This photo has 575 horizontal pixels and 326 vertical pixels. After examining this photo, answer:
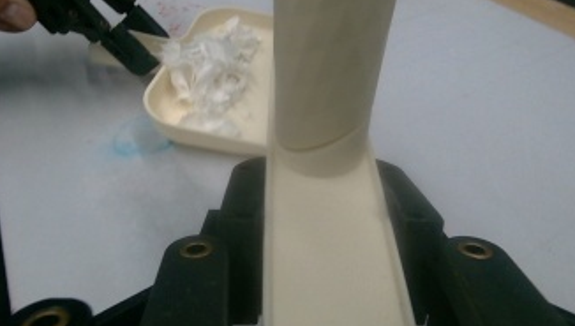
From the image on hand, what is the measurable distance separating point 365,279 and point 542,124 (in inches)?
11.16

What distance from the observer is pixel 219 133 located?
264mm

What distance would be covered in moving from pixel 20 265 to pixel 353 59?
0.233 m

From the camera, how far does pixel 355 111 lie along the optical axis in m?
0.090

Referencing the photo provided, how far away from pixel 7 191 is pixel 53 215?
0.045 metres

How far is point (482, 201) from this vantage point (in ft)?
0.792

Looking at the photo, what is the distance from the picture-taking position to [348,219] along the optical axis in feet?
0.278

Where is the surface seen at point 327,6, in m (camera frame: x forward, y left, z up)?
(0.070, -0.007, 0.028)

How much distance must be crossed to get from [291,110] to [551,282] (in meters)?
0.197

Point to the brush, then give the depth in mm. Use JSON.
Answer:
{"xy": [330, 275], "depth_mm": 75}

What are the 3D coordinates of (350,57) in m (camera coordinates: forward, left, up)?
(0.078, -0.013, 0.021)

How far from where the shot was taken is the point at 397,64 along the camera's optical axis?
345 millimetres

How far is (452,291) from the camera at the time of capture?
0.211 feet

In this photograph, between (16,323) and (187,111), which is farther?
(187,111)

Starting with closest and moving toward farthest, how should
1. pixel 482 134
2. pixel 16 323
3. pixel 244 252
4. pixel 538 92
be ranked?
pixel 16 323 → pixel 244 252 → pixel 482 134 → pixel 538 92

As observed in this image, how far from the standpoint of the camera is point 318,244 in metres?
0.080

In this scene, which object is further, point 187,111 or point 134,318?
point 187,111

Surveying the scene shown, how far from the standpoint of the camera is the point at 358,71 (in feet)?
0.268
